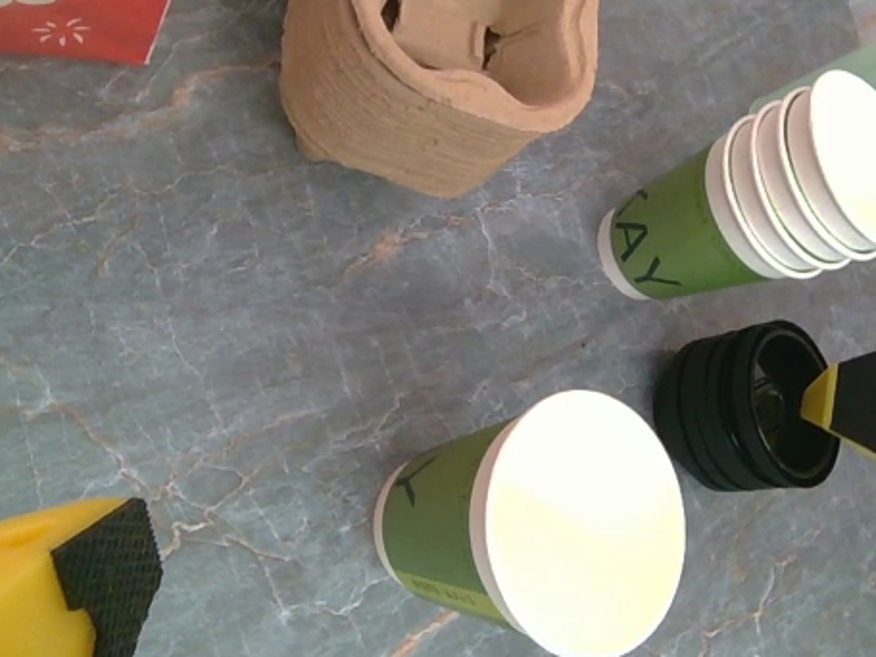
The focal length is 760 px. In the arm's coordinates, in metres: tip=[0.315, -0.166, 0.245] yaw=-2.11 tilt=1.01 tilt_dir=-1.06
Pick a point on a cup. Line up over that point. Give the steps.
Cup: at (538, 523)
Where the gripper would land: (119, 546)
Offset right in the image ≈ 0.106 m
Offset up in the image ≈ 0.006 m
Image right, in the arm's axes = (cos(yaw), sin(yaw)) = (cos(-2.11), sin(-2.11)) = (-0.513, -0.858)
Image up, in the arm's axes = (-sin(yaw), cos(yaw)) = (0.858, -0.513)
Move = offset right * image right + offset up * image up = 0.106 * (-0.513, -0.858) + 0.006 * (0.858, -0.513) = (-0.049, -0.094) m
Goal = tip + move = (0.315, -0.166) + (-0.049, -0.094) = (0.266, -0.260) m
Distance to move = sqrt((-0.049)^2 + (-0.094)^2) = 0.106 m
Already lined up (within 0.02 m)? 0.106 >= 0.02, so no
